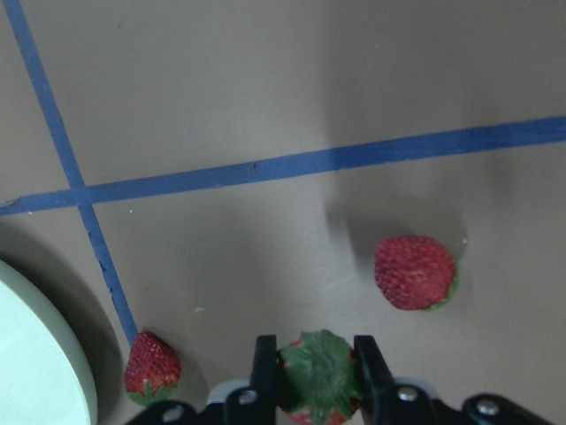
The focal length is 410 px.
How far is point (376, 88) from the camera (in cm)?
16.3
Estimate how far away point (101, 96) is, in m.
0.194
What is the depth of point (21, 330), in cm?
25.9
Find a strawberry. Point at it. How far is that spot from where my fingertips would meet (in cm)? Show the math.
Where the fingertips would meet: pixel (315, 361), depth ≈ 16.0 cm
Strawberry: pixel (152, 375), depth ≈ 21.8 cm
Forward = object depth - fingertip depth = 21.8 - 16.0 = 5.8 cm
Right of the fingertips ≈ -8.2 cm
Down from the fingertips ≈ 2.8 cm
Straight-line distance = √(forward² + right² + down²) = √(5.8² + (-8.2)² + 2.8²) = 10.4 cm
